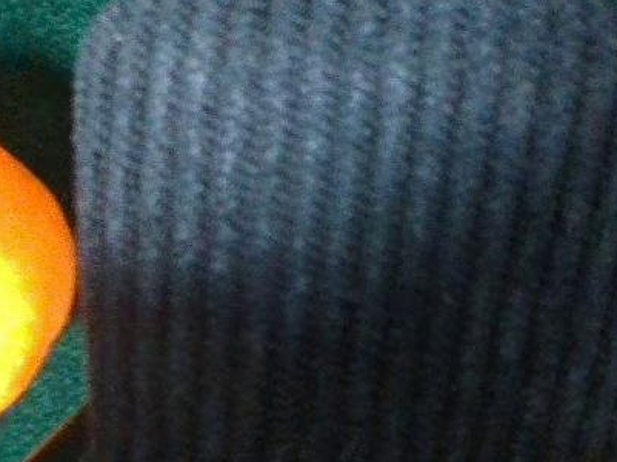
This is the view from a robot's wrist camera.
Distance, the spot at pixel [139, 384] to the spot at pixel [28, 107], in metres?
0.121 metres

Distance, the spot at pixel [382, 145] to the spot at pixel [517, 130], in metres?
0.013 metres

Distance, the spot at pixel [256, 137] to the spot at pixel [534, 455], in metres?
0.044 metres

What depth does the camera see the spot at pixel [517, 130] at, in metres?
0.088 metres

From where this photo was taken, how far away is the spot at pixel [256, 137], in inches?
3.6 inches

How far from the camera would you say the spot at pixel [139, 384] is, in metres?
0.100 metres

